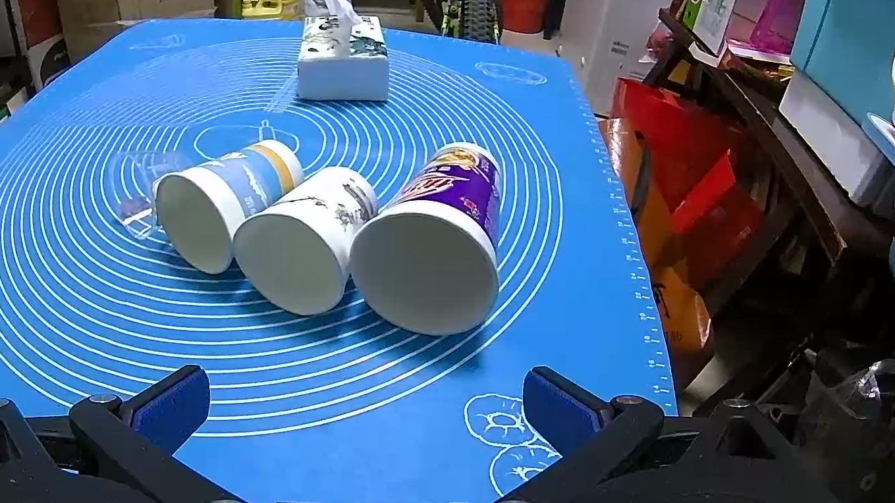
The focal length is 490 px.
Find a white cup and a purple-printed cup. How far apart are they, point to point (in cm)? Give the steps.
White cup: pixel (304, 243), depth ≈ 26.0 cm
Purple-printed cup: pixel (431, 249), depth ≈ 25.0 cm
Offset across the image ≈ 6.6 cm
Depth offset = 26.0 − 25.0 = 1.0 cm
Distance = √(offset across the image² + depth offset²) = √(6.6² + 1.0²) = 6.7 cm
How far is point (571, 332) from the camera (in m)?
0.295
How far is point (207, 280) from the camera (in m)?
0.310
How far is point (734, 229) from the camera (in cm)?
68.0
